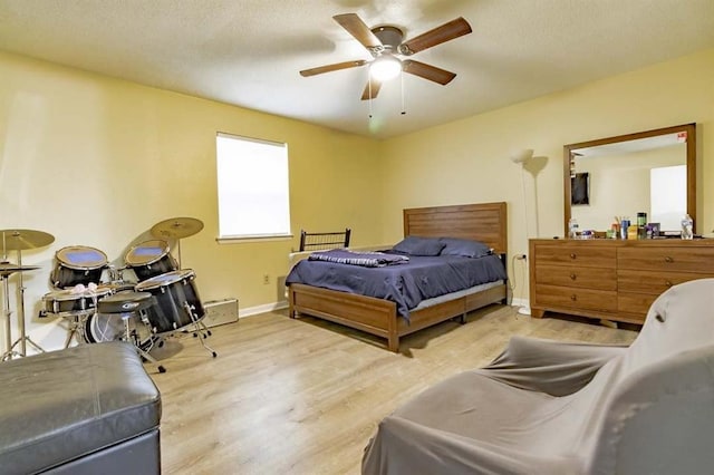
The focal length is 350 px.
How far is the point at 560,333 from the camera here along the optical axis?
10.8 feet

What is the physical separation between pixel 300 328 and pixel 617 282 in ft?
10.3

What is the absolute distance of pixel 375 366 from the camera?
2.63 metres

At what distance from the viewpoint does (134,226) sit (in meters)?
3.43

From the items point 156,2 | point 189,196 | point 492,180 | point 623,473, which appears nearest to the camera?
point 623,473

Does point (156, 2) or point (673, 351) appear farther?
point (156, 2)

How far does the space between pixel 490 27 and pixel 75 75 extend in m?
3.54

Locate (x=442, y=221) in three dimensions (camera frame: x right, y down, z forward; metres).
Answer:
(1.25, -0.24, 5.05)

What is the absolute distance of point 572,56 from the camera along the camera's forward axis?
305 cm

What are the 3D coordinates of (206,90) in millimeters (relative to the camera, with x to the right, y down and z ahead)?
(-1572, -1537, 3619)

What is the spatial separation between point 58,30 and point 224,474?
3.13 meters

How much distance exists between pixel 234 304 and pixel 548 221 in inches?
149

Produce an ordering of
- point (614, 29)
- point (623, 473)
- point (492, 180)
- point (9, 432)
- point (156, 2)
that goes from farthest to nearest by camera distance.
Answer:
point (492, 180) → point (614, 29) → point (156, 2) → point (9, 432) → point (623, 473)

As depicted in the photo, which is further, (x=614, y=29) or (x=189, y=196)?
(x=189, y=196)

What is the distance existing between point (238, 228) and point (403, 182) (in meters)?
2.74

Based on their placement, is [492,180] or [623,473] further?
[492,180]

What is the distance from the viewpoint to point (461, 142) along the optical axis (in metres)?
4.84

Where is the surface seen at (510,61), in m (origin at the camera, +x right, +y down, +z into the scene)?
(1.38, -1.58, 3.12)

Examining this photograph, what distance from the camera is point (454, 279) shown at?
11.5 ft

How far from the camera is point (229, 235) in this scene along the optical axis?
4121 mm

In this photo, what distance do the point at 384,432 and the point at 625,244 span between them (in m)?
3.35

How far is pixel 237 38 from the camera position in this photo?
2629mm

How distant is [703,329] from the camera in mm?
780
